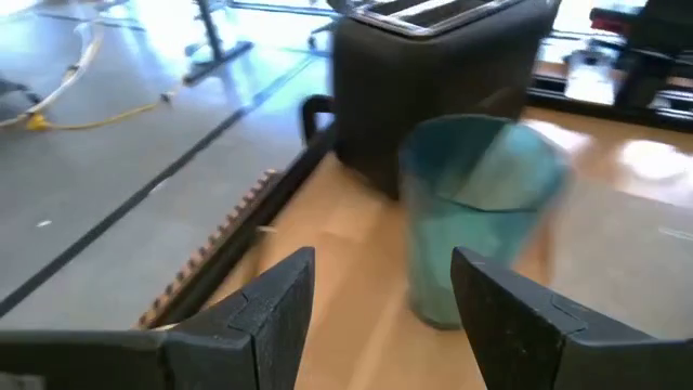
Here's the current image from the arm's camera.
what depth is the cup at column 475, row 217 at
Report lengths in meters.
0.182 meters
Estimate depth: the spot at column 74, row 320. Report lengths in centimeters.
124.6 centimeters
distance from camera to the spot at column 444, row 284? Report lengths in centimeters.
24.2 centimeters
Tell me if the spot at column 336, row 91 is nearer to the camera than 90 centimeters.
yes
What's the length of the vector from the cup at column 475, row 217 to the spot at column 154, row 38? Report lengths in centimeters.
390.5 centimeters
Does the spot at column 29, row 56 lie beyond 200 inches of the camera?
no
